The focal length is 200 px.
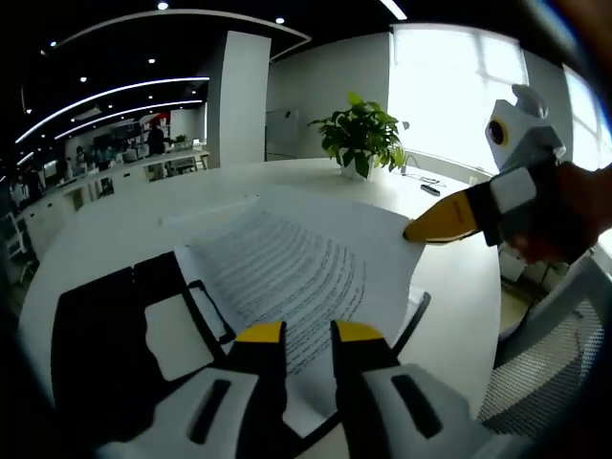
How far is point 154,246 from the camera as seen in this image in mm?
285

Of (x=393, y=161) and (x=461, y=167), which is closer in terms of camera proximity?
(x=393, y=161)

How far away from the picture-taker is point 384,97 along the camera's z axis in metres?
2.02

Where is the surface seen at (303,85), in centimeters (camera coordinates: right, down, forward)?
(-8.5, -243.4, 277.7)

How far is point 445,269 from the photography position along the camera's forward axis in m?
0.27

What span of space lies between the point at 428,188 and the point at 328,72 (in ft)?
9.20

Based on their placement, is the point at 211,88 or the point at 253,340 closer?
the point at 253,340

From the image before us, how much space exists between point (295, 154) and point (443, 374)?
343.5 cm

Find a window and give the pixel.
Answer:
(450,86)

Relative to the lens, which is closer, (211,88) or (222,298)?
(222,298)

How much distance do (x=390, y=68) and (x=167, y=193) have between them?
2.75 m

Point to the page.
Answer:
(287,268)

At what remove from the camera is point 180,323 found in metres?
0.16

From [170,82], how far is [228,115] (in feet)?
12.79

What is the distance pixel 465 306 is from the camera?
0.20m

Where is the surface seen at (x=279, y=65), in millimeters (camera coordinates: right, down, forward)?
(-574, -3257, 2989)

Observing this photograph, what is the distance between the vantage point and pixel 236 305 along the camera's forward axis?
18.9 cm

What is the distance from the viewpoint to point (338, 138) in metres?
0.74

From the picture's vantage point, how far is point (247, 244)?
0.28 meters
